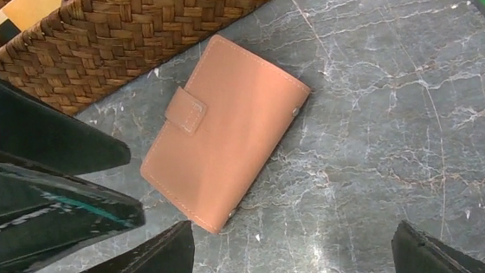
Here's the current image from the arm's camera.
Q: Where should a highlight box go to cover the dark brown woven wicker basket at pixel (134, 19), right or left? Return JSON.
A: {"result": "left"}
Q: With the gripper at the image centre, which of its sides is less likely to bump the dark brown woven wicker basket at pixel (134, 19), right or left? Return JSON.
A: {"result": "right"}
